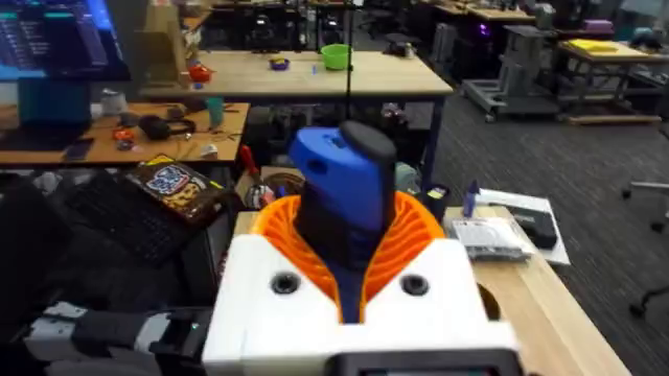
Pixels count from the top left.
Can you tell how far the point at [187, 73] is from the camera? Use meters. 2.23 m
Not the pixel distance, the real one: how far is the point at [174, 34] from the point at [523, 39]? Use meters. 3.44 m
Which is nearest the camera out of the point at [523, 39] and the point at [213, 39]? the point at [523, 39]
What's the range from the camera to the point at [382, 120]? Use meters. 2.90 m
